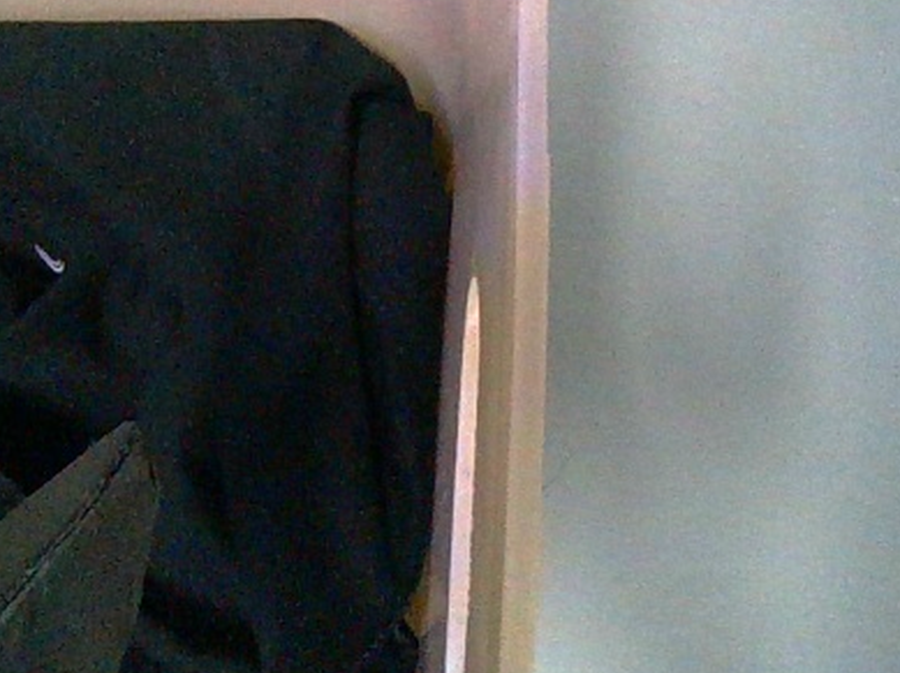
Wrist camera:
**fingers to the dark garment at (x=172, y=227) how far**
around 5.6 in

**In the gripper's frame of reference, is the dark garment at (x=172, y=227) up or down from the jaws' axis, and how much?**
down by 1.6 in

